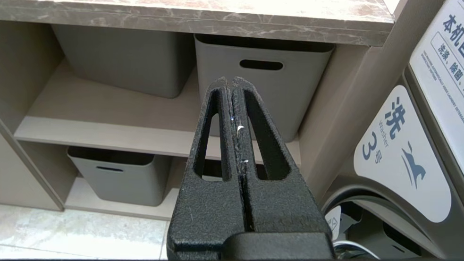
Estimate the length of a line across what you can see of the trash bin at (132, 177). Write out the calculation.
Actual span ≈ 27.0 cm
Endpoints: (79, 171), (166, 181)
Span in pixels = sqrt((166 - 79)^2 + (181 - 171)^2) = 88 px
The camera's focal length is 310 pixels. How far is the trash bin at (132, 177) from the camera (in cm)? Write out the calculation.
Depth = focal length * actual span / span in pixels = 310 * 27.0 / 88 = 95.1 cm
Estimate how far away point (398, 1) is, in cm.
38.1
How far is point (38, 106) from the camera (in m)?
0.85
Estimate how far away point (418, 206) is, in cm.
29.3
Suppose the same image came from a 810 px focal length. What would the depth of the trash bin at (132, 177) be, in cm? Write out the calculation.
Depth = focal length * actual span / span in pixels = 810 * 27.0 / 88 = 248.5 cm
